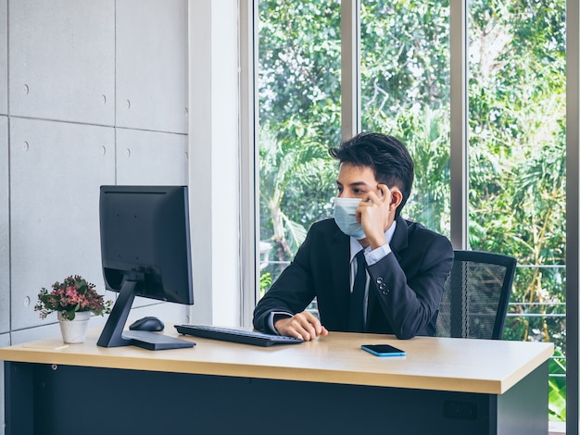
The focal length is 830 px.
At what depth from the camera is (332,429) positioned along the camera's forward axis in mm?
2072

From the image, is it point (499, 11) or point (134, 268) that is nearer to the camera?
point (134, 268)

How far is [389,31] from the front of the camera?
392 cm

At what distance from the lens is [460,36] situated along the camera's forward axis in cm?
372

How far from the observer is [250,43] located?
421 cm

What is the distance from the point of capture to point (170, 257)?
2.29m

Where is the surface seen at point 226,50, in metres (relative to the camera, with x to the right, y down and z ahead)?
(-0.31, -0.83, 4.12)

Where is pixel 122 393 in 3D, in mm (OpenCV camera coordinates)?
(-463, 488, 2305)

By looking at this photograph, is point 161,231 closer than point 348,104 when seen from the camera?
Yes

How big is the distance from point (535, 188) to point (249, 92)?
149 centimetres

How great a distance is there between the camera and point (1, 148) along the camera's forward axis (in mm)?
2773

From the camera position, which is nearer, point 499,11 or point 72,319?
point 72,319

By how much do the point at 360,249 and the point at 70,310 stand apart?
0.90 metres

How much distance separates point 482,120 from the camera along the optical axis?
12.2 feet

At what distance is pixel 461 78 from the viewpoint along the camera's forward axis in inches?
147

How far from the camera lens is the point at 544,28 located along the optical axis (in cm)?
359

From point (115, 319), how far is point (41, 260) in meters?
0.77

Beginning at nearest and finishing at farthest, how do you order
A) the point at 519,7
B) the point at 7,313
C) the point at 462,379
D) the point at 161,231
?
the point at 462,379
the point at 161,231
the point at 7,313
the point at 519,7

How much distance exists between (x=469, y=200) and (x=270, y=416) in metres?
1.94

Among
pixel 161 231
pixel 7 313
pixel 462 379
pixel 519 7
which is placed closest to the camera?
pixel 462 379

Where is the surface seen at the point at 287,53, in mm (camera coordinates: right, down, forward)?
(-12, -821, 4156)

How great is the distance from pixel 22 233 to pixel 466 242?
6.37 feet

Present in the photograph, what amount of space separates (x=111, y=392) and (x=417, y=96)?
2.15 meters
